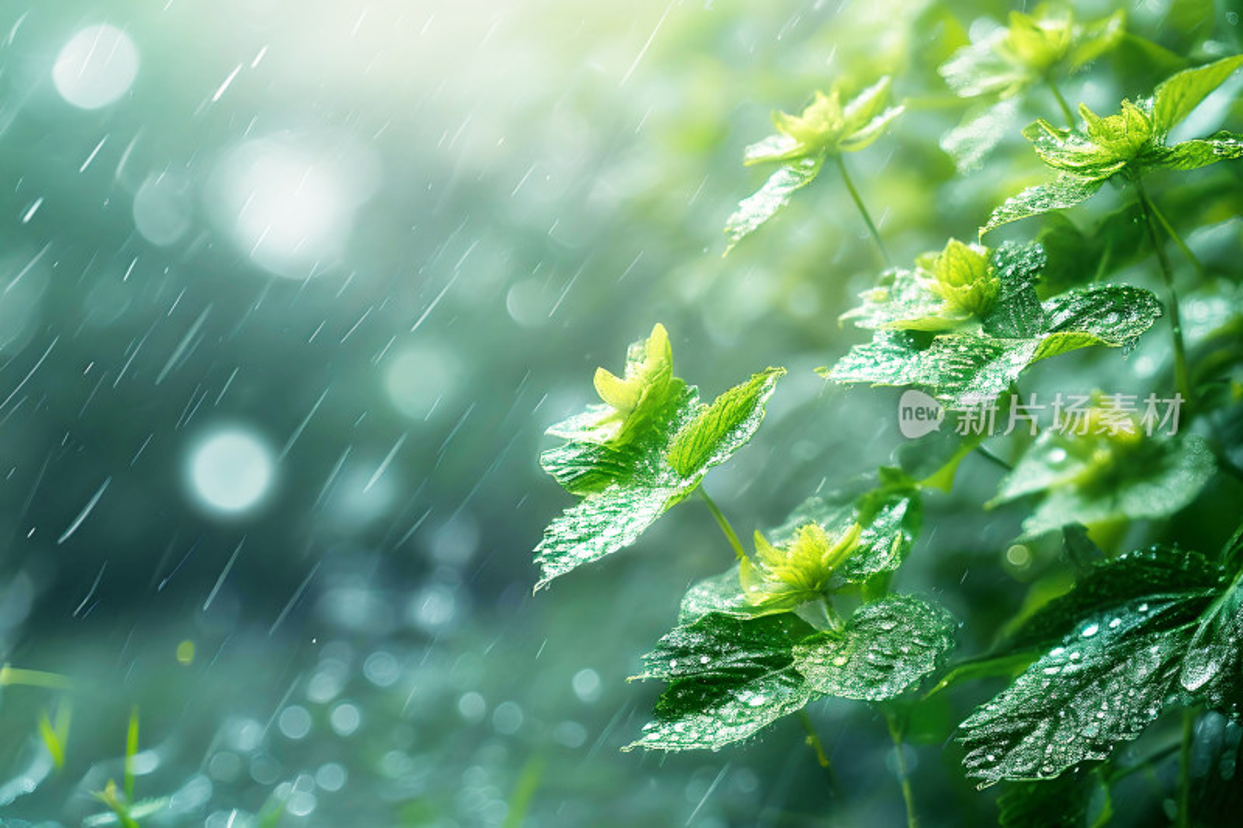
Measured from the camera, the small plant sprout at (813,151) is 0.318 meters away.
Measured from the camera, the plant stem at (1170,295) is 0.292 meters away.
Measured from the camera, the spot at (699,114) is 0.477 meters away.
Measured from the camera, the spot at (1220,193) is 0.351 meters away.
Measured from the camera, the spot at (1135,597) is 0.253 meters away.
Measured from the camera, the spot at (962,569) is 0.385 meters away.
